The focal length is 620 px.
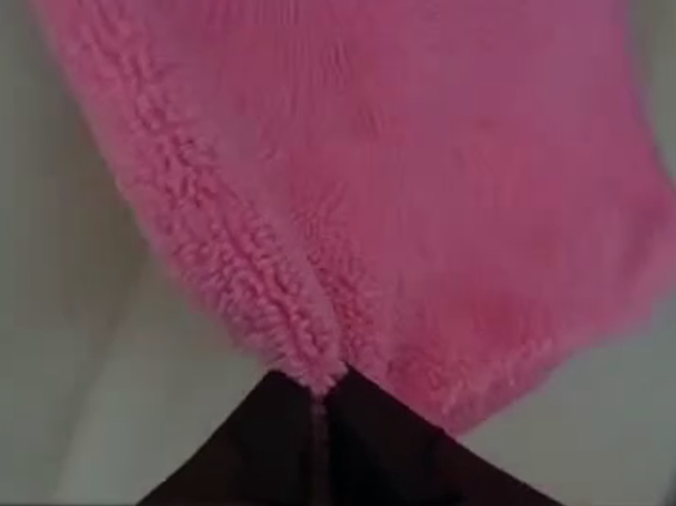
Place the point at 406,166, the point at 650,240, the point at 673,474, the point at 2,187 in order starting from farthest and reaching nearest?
the point at 673,474
the point at 650,240
the point at 406,166
the point at 2,187

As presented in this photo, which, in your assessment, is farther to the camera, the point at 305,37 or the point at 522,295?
the point at 522,295

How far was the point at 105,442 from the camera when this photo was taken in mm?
144

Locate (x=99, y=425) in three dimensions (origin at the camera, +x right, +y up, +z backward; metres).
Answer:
(-0.058, -0.042, -0.143)

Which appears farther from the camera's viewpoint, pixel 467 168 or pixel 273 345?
pixel 467 168

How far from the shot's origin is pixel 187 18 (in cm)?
13.2

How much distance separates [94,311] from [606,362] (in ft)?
0.494

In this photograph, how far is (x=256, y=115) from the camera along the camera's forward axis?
13.9 centimetres

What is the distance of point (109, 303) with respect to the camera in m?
0.140

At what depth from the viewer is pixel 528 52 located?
0.541ft

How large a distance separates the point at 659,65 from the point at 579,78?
0.097ft

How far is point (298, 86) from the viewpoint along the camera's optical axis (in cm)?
14.3

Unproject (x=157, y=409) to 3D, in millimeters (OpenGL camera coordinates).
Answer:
(-45, -39, -148)

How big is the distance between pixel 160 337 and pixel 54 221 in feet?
0.121

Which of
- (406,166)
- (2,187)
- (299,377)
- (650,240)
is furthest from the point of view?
(650,240)

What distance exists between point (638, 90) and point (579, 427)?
0.100 meters

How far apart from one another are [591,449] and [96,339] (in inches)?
6.07

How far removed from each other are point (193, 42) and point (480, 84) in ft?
0.236

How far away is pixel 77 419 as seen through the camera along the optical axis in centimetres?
14.1

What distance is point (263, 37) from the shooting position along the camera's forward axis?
5.47 inches

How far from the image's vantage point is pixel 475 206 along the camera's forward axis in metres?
0.163

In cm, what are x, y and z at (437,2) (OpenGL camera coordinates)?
(2.3, 6.0, -15.3)

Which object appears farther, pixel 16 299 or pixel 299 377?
pixel 16 299
